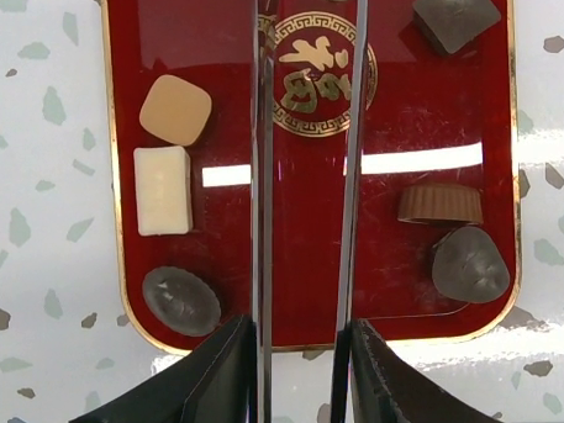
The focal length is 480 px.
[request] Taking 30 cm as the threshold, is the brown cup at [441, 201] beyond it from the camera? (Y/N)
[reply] N
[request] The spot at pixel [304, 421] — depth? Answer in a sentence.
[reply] The camera is 21.7 cm from the spot at pixel [304, 421].
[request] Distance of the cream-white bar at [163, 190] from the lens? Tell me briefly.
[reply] Roughly 20.4 cm.
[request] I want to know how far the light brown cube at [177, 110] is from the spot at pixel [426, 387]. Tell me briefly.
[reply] Best guess: 16.2 cm.
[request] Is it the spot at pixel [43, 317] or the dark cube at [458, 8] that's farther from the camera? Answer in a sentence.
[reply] The spot at pixel [43, 317] sits farther back.
